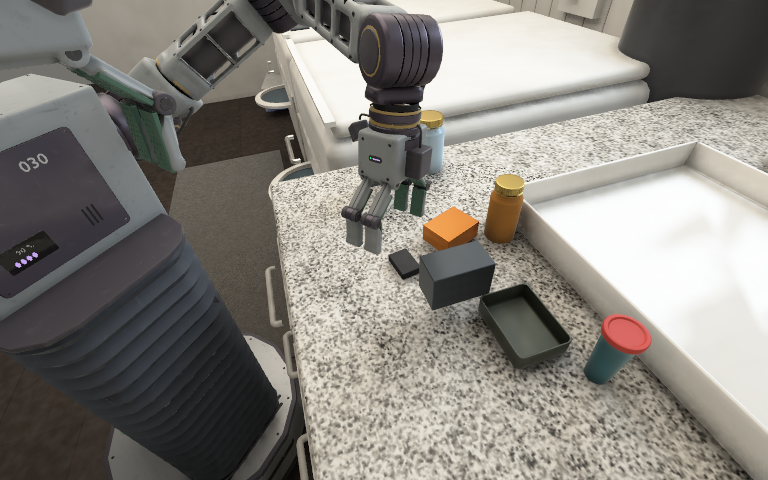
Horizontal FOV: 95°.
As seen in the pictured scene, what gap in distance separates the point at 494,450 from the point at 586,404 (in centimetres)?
14.6

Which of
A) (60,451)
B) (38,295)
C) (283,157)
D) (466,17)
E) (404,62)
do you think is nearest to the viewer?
(404,62)

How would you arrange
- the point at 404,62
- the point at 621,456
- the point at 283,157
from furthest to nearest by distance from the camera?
the point at 283,157, the point at 621,456, the point at 404,62

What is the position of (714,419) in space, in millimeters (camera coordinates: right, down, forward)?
(401, 218, 431)

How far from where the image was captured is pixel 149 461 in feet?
3.478

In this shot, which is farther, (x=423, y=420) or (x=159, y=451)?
(x=159, y=451)

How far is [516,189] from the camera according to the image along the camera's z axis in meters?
0.630

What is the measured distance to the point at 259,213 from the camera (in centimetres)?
233.9

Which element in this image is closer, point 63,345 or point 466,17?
point 63,345

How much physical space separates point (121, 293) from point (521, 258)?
701 mm

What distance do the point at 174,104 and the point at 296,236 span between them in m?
0.516

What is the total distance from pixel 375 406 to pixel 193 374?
0.493 metres

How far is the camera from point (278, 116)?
137.61 inches

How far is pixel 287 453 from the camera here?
1.139 m

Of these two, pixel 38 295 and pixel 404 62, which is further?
pixel 38 295

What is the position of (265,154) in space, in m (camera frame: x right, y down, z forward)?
(-0.974, -0.703, 2.923)

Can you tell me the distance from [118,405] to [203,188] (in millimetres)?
2219

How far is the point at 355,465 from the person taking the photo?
1.455 feet

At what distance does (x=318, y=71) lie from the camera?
1324mm

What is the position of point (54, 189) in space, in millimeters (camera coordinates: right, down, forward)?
(-515, -79, 556)

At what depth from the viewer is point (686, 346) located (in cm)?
51.9

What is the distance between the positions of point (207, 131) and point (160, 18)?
1.106 metres

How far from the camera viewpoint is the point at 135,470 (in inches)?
41.12
